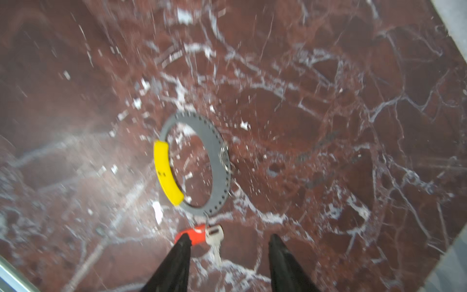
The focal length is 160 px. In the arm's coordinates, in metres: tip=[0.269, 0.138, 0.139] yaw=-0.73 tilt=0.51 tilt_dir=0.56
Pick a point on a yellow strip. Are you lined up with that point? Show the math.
Yellow strip: pixel (174, 194)
Spot straight below the gripper: (210, 189)
Offset right in the picture ≈ -0.048 m
Offset up in the picture ≈ -0.003 m
Picture right, in the arm's axes = (cos(yaw), sin(yaw)) = (cos(-0.73), sin(-0.73)) = (0.745, -0.667)
Picture up, in the arm's axes = (-sin(yaw), cos(yaw)) = (0.667, 0.745)
Move = offset right × picture right + offset up × picture up = -0.048 × (0.745, -0.667) + (-0.003) × (0.667, 0.745) = (-0.038, 0.030) m
New position = tip + move = (0.269, 0.138) + (-0.038, 0.030) = (0.231, 0.168) m
Distance to move = √((-0.038)² + 0.030²) = 0.048 m
Lined up (within 0.02 m)? 0.048 ≥ 0.02, so no
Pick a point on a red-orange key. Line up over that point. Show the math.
Red-orange key: pixel (197, 234)
Spot straight below the gripper: (210, 189)
Offset right in the picture ≈ -0.019 m
Offset up in the picture ≈ -0.056 m
Picture right, in the arm's axes = (cos(yaw), sin(yaw)) = (cos(-0.73), sin(-0.73)) = (0.745, -0.667)
Picture up, in the arm's axes = (-sin(yaw), cos(yaw)) = (0.667, 0.745)
Move = offset right × picture right + offset up × picture up = -0.019 × (0.745, -0.667) + (-0.056) × (0.667, 0.745) = (-0.052, -0.029) m
New position = tip + move = (0.269, 0.138) + (-0.052, -0.029) = (0.217, 0.109) m
Distance to move = √((-0.052)² + (-0.029)²) = 0.060 m
Lined up to begin with (within 0.02 m)? 0.060 ≥ 0.02, so no
